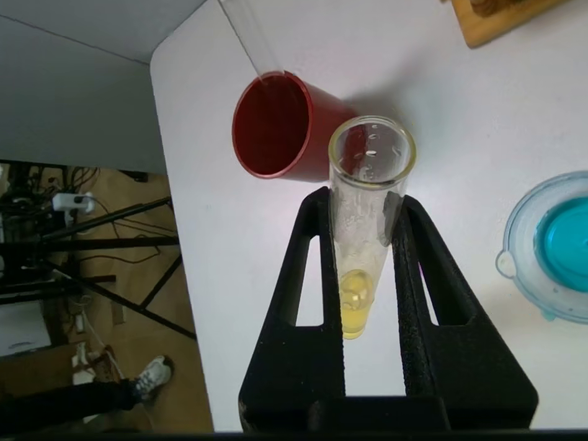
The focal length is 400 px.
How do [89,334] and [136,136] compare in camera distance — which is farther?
[89,334]

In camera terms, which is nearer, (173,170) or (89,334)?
(173,170)

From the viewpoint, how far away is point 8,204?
8.551ft

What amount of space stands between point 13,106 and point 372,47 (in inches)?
22.37

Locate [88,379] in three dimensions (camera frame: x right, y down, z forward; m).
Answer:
(-1.018, 0.795, 2.084)

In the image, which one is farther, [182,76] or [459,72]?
[182,76]

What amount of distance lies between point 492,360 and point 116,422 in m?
2.483

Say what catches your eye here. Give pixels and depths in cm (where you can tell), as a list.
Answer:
- empty clear tube (245,33)
- dark red cup (273,127): 35.7 cm

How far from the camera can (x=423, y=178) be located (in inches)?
12.67

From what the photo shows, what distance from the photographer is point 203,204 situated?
0.498 meters

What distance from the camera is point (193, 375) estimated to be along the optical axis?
5.696 feet

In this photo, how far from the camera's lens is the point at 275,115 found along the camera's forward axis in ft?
1.152

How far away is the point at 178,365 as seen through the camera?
1803 mm

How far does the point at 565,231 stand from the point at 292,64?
0.968 feet

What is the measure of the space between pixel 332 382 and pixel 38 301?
9.400 feet

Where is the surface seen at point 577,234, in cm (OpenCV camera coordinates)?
(19.1, 1.0, 25.2)

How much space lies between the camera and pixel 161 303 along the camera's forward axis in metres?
1.893

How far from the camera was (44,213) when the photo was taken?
8.599 feet
